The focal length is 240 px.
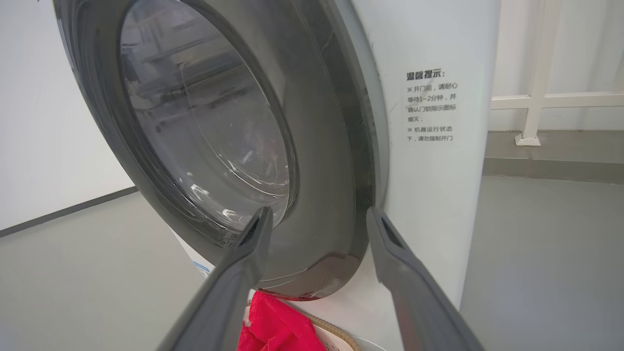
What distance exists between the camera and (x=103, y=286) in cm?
89.3

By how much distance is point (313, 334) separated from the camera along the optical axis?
1.345 feet

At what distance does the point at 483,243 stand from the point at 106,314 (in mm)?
1202

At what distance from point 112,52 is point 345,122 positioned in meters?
0.349

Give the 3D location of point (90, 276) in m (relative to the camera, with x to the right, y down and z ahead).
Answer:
(-0.917, 0.344, 0.963)

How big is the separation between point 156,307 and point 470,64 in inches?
37.61

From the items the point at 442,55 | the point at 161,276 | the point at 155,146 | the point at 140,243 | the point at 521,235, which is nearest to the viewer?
the point at 442,55

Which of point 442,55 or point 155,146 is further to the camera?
point 155,146

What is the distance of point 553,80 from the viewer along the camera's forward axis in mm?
767

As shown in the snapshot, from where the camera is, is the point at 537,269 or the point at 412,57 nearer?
the point at 412,57

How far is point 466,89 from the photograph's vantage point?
5.60 inches

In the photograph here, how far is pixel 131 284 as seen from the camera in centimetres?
88.1

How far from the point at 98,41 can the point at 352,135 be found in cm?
36.3

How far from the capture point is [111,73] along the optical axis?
32.4 centimetres

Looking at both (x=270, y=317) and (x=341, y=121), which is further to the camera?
(x=270, y=317)

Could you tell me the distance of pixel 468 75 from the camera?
0.139 m

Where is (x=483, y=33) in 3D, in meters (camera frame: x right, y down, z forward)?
(0.097, -0.090, 0.128)

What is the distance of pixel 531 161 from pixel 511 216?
250 millimetres

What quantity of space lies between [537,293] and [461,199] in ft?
1.761

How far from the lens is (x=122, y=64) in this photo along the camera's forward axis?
12.26 inches

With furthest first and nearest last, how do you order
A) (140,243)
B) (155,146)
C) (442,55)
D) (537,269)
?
(140,243)
(537,269)
(155,146)
(442,55)

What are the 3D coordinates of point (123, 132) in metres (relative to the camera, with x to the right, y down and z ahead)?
(-0.303, -0.100, 0.379)

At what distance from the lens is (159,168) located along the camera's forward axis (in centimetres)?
41.6
